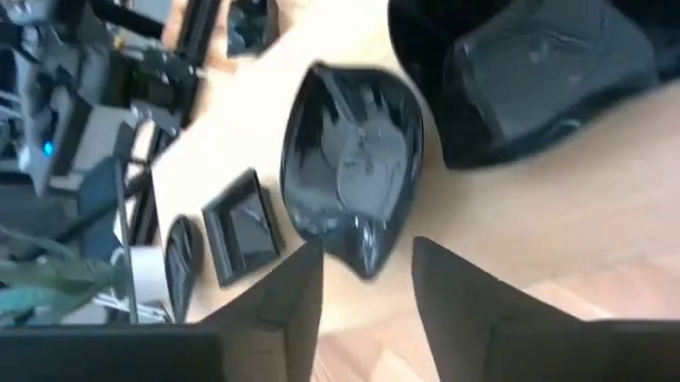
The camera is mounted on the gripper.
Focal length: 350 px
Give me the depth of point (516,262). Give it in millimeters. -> 143mm
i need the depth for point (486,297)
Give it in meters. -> 0.068m
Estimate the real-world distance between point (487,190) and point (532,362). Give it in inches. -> 4.3in
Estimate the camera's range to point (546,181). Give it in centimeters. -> 13.7cm
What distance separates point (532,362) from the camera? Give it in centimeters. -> 5.2cm
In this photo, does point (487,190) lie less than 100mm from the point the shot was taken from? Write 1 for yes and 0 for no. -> 0
